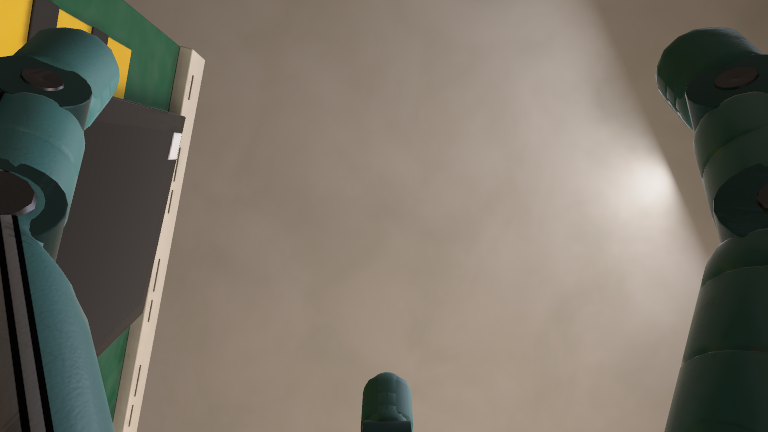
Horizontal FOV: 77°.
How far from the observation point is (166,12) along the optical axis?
138.9 centimetres

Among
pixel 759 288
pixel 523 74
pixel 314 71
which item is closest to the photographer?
pixel 759 288

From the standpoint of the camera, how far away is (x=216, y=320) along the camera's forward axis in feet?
5.01

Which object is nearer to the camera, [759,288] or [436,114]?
[759,288]

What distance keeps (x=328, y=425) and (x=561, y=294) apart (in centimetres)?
92.5

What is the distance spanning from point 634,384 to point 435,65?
4.512ft

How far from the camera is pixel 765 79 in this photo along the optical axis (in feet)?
0.29

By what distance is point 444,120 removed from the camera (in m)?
1.56

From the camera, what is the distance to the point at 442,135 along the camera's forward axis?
5.125ft

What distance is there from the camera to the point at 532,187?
163.4 centimetres

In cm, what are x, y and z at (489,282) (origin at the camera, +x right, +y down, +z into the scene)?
(36.2, 22.8, 165.5)

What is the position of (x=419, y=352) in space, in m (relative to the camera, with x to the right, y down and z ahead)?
(0.121, 0.467, 1.649)

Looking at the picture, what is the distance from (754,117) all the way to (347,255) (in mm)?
1502

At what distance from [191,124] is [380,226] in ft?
2.98

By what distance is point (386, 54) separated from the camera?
1501mm

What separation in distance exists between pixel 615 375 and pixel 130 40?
1871 mm

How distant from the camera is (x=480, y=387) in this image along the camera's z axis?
67.03 inches

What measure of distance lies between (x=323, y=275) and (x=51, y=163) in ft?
4.93

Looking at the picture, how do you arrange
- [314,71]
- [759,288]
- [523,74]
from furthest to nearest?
[523,74] → [314,71] → [759,288]

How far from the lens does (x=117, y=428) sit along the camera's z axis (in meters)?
0.70

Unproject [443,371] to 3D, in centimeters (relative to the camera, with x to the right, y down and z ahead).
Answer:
(20.6, 53.9, 167.2)

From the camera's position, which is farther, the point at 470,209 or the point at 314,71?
the point at 470,209
